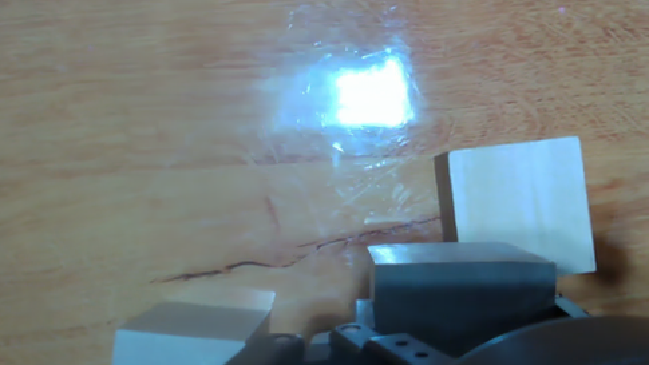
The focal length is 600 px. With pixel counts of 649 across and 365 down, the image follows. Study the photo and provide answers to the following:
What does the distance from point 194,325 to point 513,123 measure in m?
0.19

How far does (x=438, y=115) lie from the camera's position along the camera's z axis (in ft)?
1.06

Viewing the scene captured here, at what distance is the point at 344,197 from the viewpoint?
1.072ft

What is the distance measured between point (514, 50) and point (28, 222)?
0.911 feet

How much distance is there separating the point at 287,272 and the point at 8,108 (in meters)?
0.17

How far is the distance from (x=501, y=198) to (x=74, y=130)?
0.746 ft

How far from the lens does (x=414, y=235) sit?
324 mm

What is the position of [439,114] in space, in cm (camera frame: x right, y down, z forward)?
(6.2, -3.7, 32.3)

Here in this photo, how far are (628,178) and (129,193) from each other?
26.8 cm

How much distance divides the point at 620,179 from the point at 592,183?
0.049 ft

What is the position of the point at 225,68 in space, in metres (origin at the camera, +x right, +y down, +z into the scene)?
(-0.054, -0.062, 0.330)

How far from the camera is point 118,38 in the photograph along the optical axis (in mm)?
333

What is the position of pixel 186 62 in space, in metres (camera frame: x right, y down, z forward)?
(-0.074, -0.065, 0.331)

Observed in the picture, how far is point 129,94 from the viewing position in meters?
0.33

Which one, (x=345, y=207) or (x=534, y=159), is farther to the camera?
(x=345, y=207)

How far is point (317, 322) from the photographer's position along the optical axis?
1.076 feet

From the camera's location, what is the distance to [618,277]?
1.042 feet

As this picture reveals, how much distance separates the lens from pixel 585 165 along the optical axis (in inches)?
12.54

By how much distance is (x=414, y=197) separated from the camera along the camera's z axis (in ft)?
1.06

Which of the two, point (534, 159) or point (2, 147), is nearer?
point (534, 159)
